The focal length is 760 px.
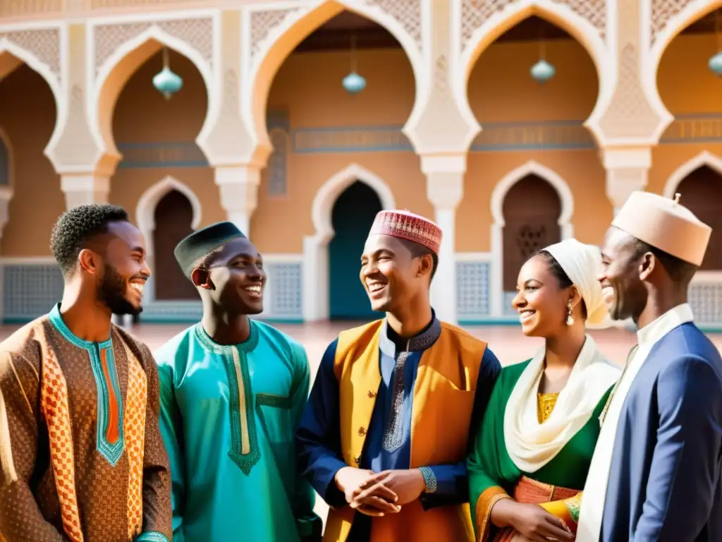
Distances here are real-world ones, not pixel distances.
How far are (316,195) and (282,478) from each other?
26.6 ft

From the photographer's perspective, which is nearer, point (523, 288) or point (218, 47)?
point (523, 288)

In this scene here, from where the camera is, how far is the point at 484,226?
31.3ft

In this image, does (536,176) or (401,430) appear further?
(536,176)

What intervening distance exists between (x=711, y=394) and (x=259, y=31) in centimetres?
741

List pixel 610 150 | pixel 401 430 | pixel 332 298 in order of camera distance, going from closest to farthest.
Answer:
1. pixel 401 430
2. pixel 610 150
3. pixel 332 298

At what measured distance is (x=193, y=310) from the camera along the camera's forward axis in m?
10.2

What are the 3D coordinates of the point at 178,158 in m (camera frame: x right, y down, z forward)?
(-2.44, -1.50, 10.15)

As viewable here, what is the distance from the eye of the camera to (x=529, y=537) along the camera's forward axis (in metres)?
1.57

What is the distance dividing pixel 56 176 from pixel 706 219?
8.52 meters

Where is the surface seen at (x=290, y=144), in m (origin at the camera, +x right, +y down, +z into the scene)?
(-0.92, -1.65, 9.91)

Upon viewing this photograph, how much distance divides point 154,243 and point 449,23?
5.11m

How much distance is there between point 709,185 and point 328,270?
4900 millimetres

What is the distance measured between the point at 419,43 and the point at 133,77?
4480 mm

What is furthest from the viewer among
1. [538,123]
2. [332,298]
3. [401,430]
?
[332,298]

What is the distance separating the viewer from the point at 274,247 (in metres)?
9.91

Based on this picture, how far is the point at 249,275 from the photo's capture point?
6.22ft

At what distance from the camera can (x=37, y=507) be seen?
53.1 inches

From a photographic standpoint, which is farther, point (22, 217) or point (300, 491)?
point (22, 217)

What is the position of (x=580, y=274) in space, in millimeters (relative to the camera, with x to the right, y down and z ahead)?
(502, 7, 1736)

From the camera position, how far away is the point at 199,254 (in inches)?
76.3

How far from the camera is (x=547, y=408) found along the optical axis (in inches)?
67.0

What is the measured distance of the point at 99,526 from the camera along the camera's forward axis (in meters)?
1.44
